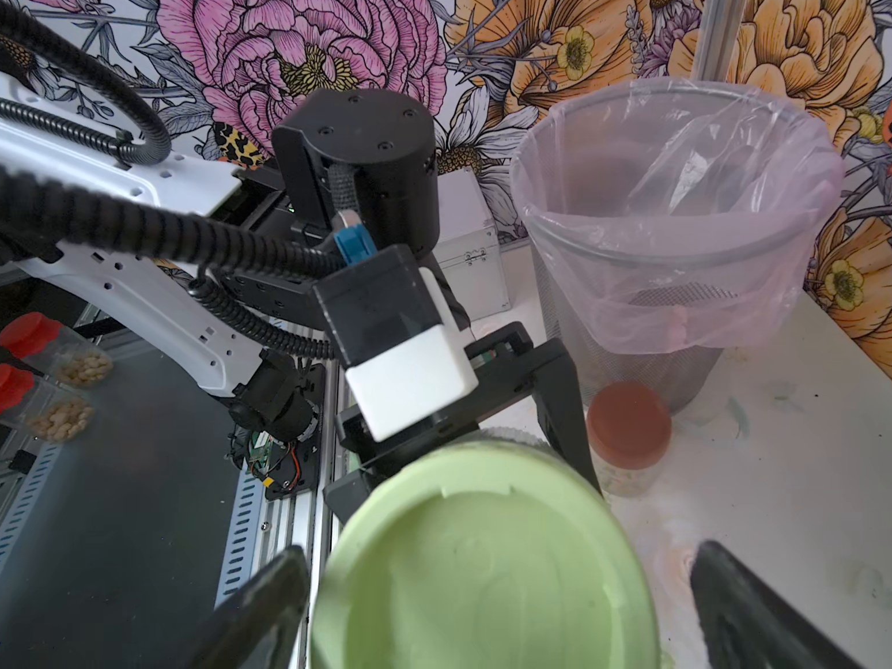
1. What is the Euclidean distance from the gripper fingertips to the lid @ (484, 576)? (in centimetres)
~1.0 centimetres
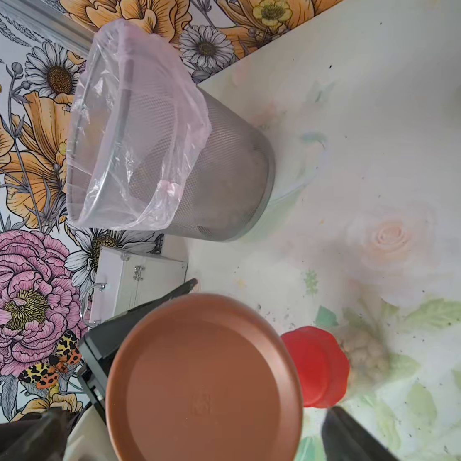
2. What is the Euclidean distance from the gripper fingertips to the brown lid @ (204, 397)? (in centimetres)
~1.1 centimetres
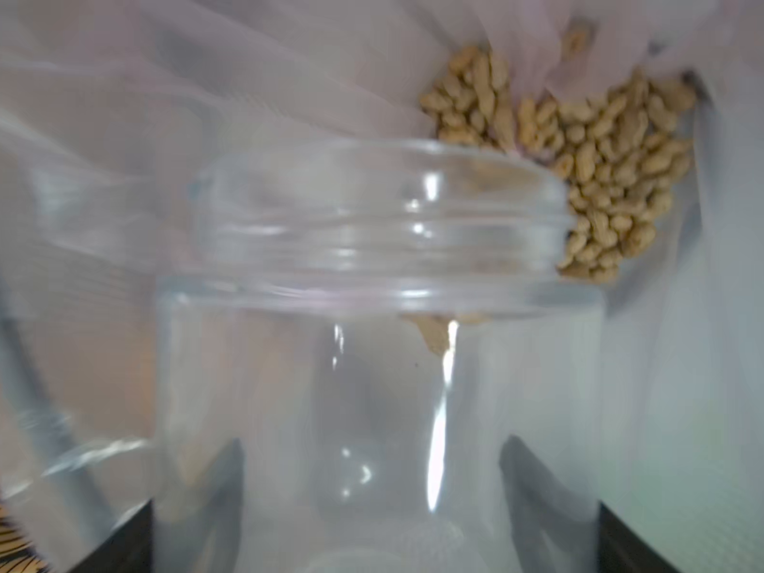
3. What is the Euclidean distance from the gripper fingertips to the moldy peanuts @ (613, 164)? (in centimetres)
~24.7 centimetres
